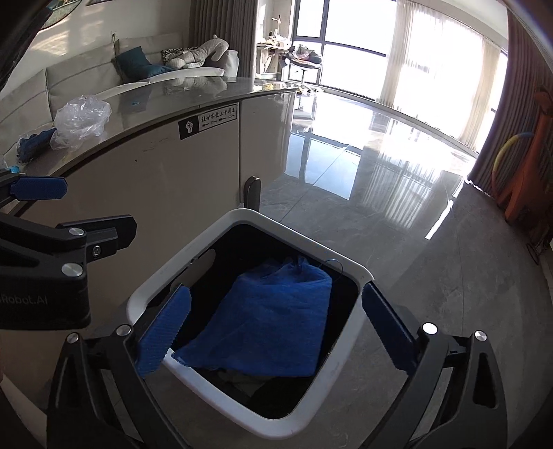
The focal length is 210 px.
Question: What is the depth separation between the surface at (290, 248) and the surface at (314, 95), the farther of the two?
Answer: 243.4 centimetres

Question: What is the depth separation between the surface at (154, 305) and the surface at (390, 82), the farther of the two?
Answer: 220.9 centimetres

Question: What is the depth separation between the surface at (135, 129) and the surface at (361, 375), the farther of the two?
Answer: 16.9 centimetres

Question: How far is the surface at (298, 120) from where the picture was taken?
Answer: 161.6 centimetres

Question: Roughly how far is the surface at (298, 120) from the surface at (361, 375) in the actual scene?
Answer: 175.6 centimetres

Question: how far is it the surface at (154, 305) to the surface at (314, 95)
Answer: 329.7 centimetres

